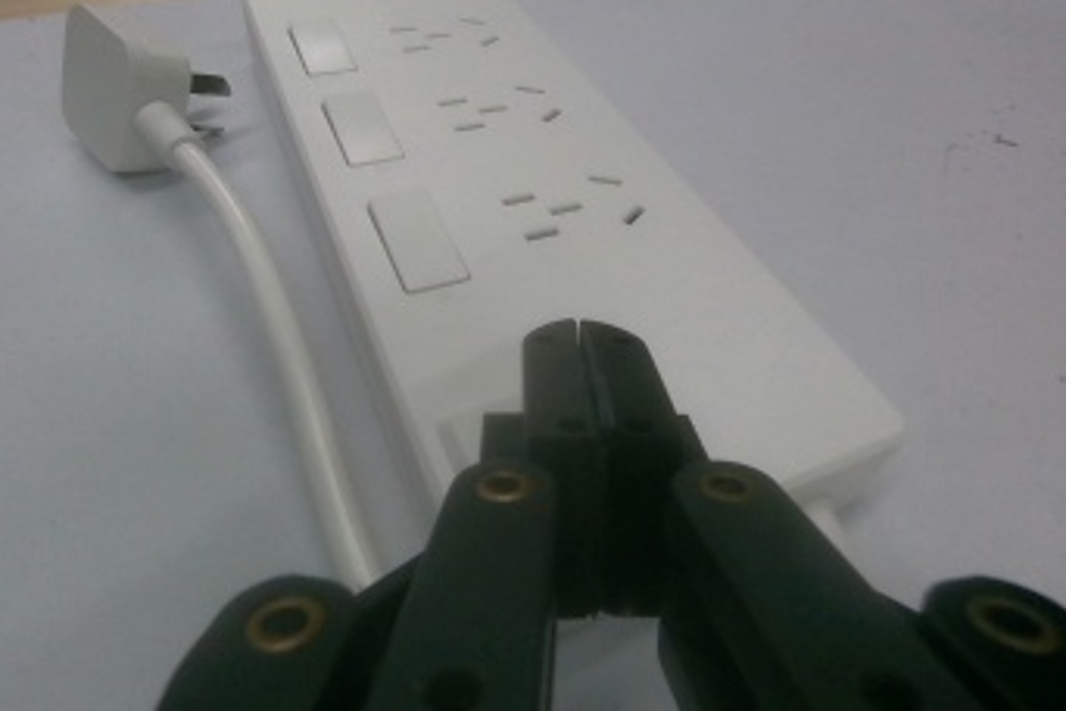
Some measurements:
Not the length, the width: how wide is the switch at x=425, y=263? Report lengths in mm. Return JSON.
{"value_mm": 14}

